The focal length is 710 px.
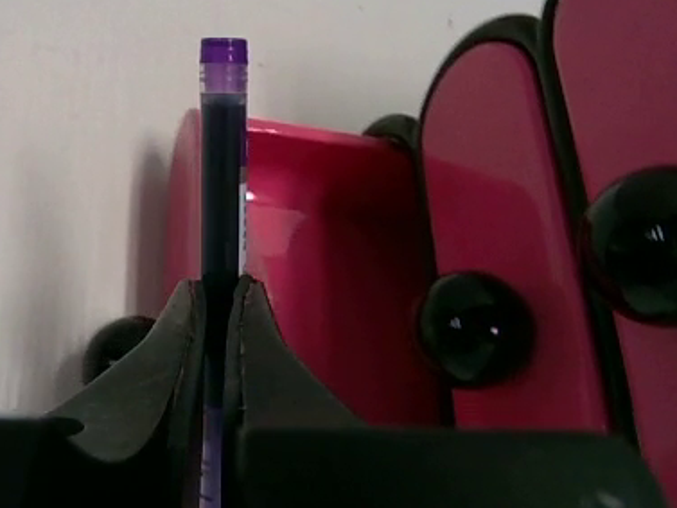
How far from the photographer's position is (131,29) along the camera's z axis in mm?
282

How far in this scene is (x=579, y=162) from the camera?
7.11 inches

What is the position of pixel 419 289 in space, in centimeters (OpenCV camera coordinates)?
(3.2, 1.4, 29.0)

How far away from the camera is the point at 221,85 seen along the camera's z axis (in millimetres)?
124

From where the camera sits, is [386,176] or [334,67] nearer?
[386,176]

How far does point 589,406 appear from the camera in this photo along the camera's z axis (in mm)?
165

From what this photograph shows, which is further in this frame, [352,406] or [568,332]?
[352,406]

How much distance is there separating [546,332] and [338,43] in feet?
0.681

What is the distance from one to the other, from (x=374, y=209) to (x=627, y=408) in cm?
14.8

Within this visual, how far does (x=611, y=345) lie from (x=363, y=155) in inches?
4.92

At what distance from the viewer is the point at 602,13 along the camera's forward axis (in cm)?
17.5

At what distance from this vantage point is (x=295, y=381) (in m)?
0.092

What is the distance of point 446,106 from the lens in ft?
0.767

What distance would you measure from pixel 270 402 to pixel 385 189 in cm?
20.1

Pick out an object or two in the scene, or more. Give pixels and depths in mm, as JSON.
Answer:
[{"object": "open drawer", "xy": [316, 264], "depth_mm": 278}]

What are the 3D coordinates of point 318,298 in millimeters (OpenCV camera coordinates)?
(-8, 17, 272)

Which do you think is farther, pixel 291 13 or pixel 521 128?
pixel 291 13

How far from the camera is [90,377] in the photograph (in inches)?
7.88
